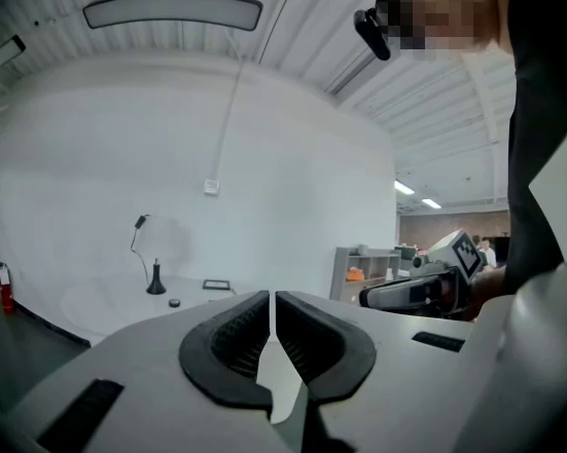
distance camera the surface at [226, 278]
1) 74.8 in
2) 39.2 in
2)
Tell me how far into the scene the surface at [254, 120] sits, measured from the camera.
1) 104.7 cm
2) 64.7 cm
1)
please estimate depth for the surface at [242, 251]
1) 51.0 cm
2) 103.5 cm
2)
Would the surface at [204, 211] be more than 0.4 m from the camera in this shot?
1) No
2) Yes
2)
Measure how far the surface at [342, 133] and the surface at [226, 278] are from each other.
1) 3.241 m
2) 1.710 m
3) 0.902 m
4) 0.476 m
2)
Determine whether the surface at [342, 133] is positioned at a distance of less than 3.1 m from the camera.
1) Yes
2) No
1)
